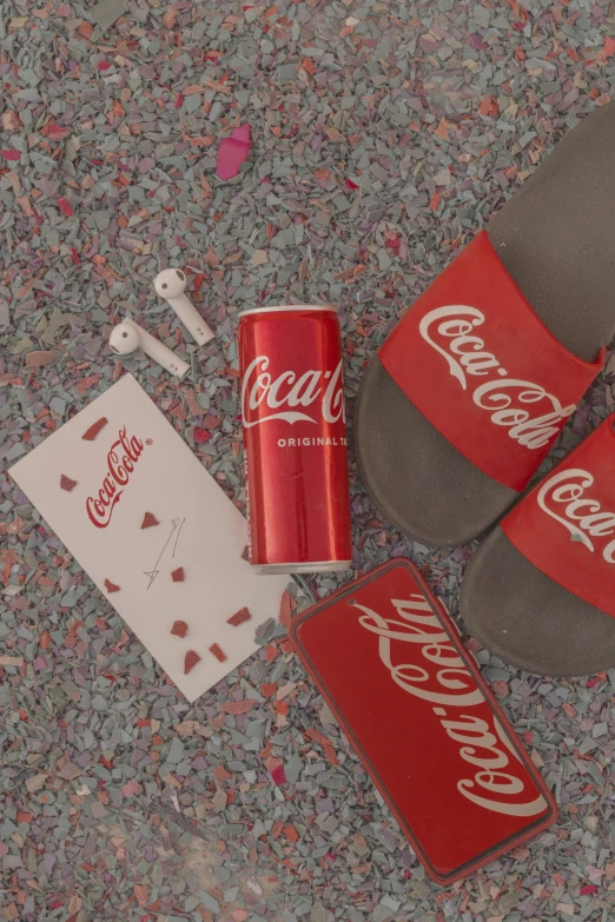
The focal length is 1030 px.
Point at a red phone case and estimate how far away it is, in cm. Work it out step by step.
Pixel: (422, 721)
Edge pixels: (344, 586), (500, 853)
Apparent span = √((500 − 344)² + (853 − 586)²) = 309 px
Physical span ≈ 15.9 cm
Distance from the camera = focal length × physical span ÷ apparent span = 1030 × 15.9 ÷ 309 = 53.0 cm
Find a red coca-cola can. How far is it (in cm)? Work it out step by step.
Pixel: (293, 439)
Edge pixels: (286, 305), (303, 571)
Apparent span = √((303 − 286)² + (571 − 305)²) = 267 px
Physical span ≈ 12.6 cm
Distance from the camera = focal length × physical span ÷ apparent span = 1030 × 12.6 ÷ 267 = 48.6 cm
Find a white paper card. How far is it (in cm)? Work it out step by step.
Pixel: (159, 549)
Edge pixels: (74, 417), (239, 662)
Apparent span = √((239 − 74)² + (662 − 417)²) = 295 px
Physical span ≈ 15.4 cm
Distance from the camera = focal length × physical span ÷ apparent span = 1030 × 15.4 ÷ 295 = 53.8 cm
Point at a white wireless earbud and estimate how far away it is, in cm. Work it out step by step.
Pixel: (182, 303)
Edge pixels: (163, 271), (206, 342)
Apparent span = √((206 − 163)² + (342 − 271)²) = 83 px
Physical span ≈ 4.3 cm
Distance from the camera = focal length × physical span ÷ apparent span = 1030 × 4.3 ÷ 83 = 53.4 cm
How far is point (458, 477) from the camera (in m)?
0.51
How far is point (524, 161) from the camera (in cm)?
53.9
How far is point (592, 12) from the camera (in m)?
0.54
